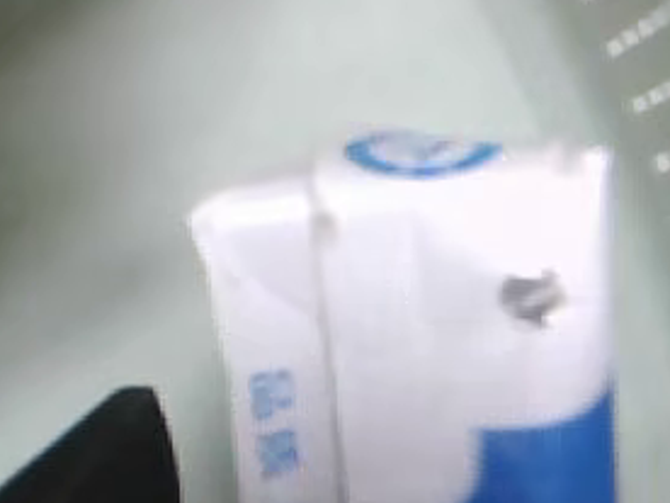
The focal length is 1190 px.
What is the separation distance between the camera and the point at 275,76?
0.246 meters

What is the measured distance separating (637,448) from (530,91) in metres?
0.080

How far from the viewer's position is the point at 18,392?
0.245 meters

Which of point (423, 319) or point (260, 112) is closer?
point (423, 319)

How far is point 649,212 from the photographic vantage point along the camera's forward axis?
242mm

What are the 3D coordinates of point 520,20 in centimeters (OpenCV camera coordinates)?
(3.9, -4.9, 24.7)

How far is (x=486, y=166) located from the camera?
115 millimetres

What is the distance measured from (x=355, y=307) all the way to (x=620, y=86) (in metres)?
0.141

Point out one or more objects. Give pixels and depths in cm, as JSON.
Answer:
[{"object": "milk", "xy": [418, 426], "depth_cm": 11.5}]

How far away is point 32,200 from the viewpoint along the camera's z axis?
0.803ft

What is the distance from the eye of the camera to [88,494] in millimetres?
100

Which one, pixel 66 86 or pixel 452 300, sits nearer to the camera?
pixel 452 300

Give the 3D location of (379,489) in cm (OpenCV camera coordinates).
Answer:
(0.4, 2.3, 11.6)

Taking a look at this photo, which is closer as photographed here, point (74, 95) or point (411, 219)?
point (411, 219)

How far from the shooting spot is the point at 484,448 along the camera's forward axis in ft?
0.371

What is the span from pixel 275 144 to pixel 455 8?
4.7 centimetres

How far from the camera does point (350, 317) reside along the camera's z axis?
11.5cm

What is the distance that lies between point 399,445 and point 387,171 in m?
0.027
